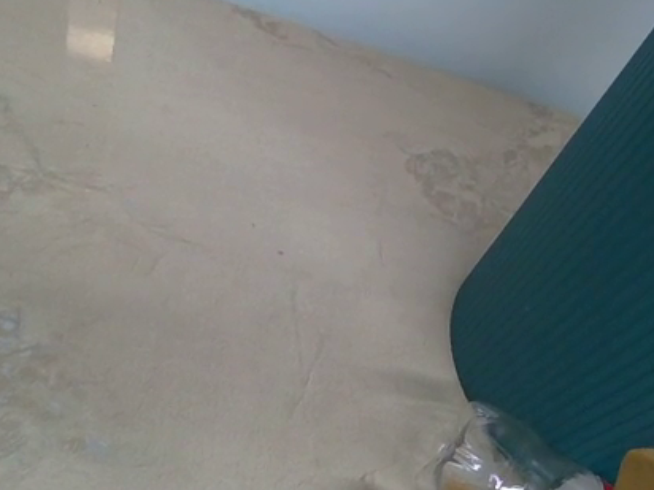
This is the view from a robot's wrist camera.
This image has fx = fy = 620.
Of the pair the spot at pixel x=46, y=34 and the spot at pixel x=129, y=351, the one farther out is the spot at pixel x=46, y=34.
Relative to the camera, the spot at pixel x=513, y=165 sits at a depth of 0.536m.
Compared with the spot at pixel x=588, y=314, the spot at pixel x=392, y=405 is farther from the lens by 0.063m.
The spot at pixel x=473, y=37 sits 0.586m from the camera.
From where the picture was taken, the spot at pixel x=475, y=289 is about 0.382m away.
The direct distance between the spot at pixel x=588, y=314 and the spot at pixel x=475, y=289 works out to 0.101m.
